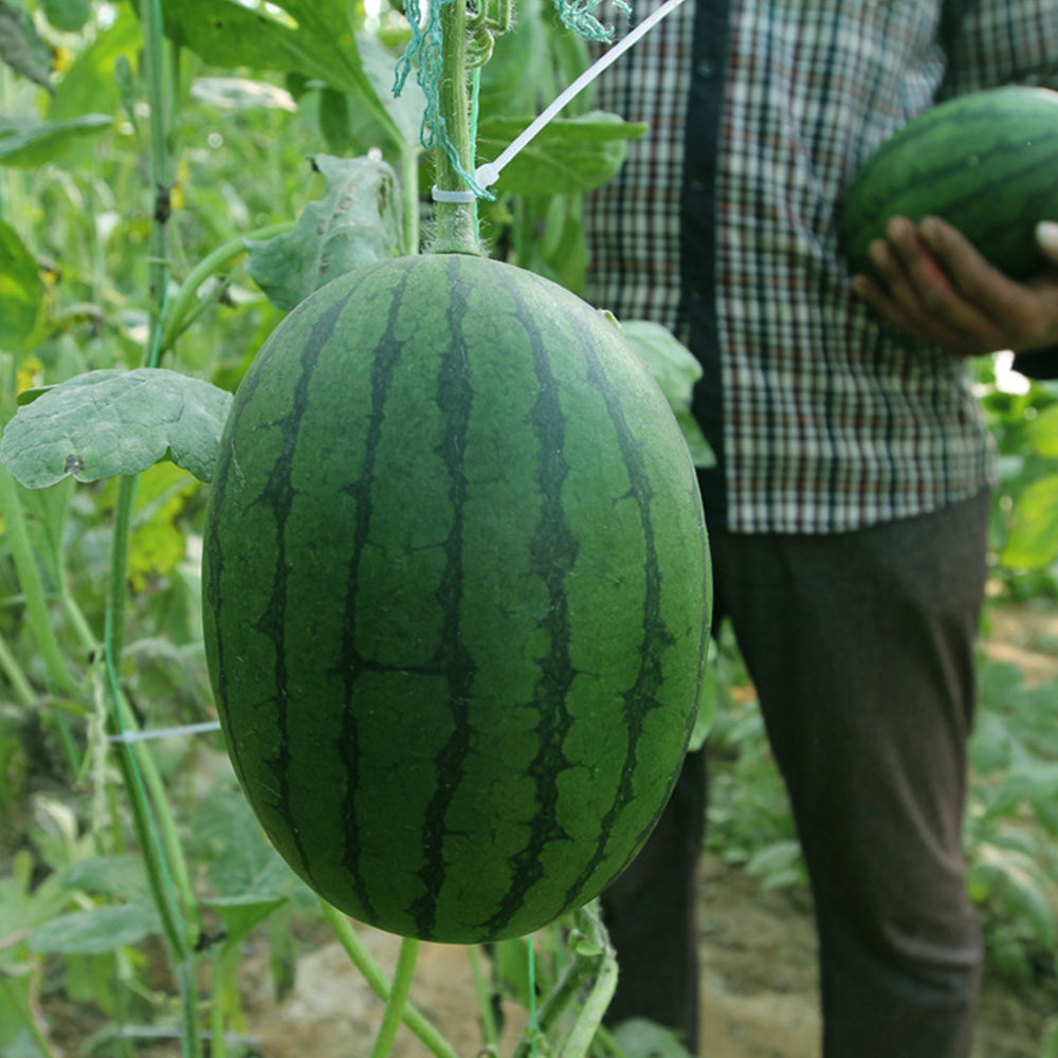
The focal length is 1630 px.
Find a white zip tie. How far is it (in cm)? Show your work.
Pixel: (164, 732)
Edges: (107, 740), (219, 725)
Span in the image = sqrt((219 - 107)^2 + (740 - 725)^2) = 113 px
Physical span: about 4.9 cm
Depth = focal length * physical span / span in the image = 1630 * 4.9 / 113 = 70.7 cm
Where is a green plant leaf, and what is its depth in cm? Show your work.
Pixel: (560, 151)
Edges: (484, 158), (644, 130)
Span in the image = sqrt((644 - 484)^2 + (158 - 130)^2) = 162 px
Physical span: about 7.1 cm
Depth = focal length * physical span / span in the image = 1630 * 7.1 / 162 = 71.4 cm
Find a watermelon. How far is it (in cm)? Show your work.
Pixel: (452, 598)
Edges: (441, 259), (468, 942)
Span in the image = sqrt((468 - 441)^2 + (942 - 259)^2) = 684 px
Physical span: about 21.9 cm
Depth = focal length * physical span / span in the image = 1630 * 21.9 / 684 = 52.2 cm
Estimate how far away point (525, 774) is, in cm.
51.9
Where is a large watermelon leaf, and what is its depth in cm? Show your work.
Pixel: (331, 231)
Edges: (265, 292), (394, 174)
Span in the image = sqrt((394 - 265)^2 + (292 - 174)^2) = 175 px
Physical span: about 6.8 cm
Depth = focal length * physical span / span in the image = 1630 * 6.8 / 175 = 63.3 cm
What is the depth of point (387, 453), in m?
0.515
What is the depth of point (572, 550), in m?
0.515
